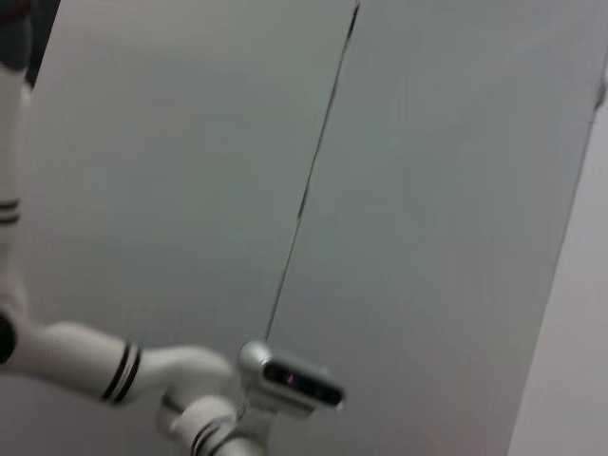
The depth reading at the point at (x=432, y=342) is 866mm.
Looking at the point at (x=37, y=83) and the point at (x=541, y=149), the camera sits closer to the point at (x=37, y=83).
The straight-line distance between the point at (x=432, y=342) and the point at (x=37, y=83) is 673mm.
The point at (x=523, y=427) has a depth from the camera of 857mm.
